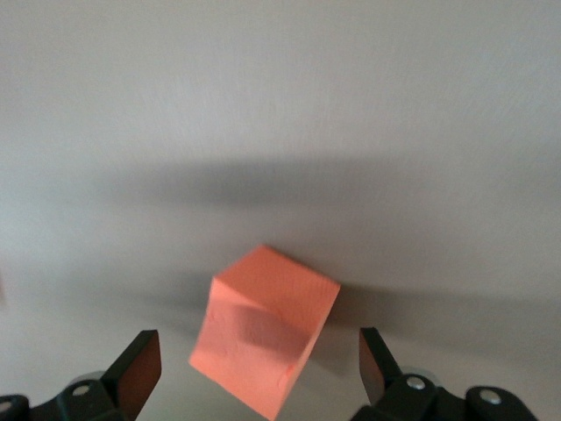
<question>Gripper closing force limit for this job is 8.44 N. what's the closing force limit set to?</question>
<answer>The closing force limit is 8.44 N.</answer>
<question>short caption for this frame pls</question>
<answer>Open gripper approaching an orange block</answer>
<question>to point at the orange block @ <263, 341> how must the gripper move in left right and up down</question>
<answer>0.001 m to the right / 0.007 m down</answer>
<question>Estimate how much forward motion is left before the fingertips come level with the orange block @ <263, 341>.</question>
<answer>about 0.007 m</answer>
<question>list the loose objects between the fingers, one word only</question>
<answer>Block</answer>
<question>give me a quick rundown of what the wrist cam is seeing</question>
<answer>An orange block sits on a plain pale grey or white surface, between the two black gripper fingers at the bottom of the view. The fingers have reddish-brown inner pads and are open, not touching the block. Soft shadows fall across the surface.</answer>
